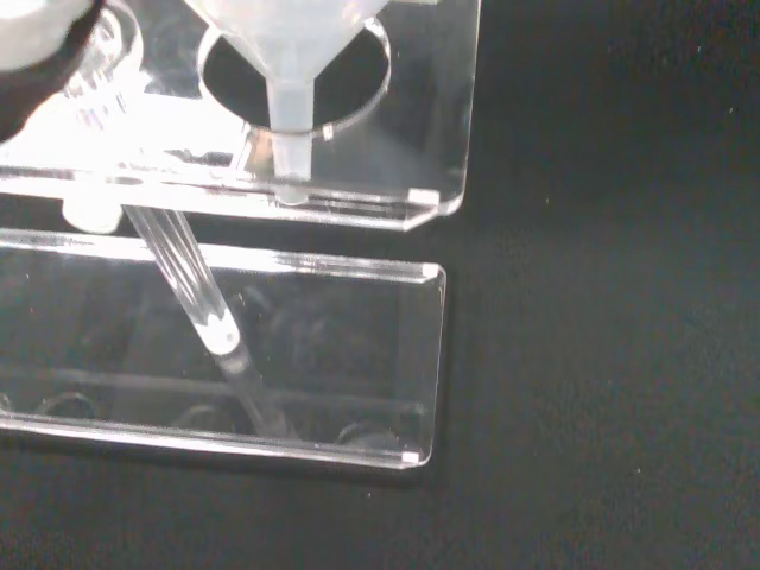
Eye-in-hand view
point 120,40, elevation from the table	180 millimetres.
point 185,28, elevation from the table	180 millimetres.
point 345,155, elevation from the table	178 millimetres.
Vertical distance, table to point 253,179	177 millimetres.
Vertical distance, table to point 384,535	0 millimetres.
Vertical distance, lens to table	308 millimetres.
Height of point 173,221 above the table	105 millimetres.
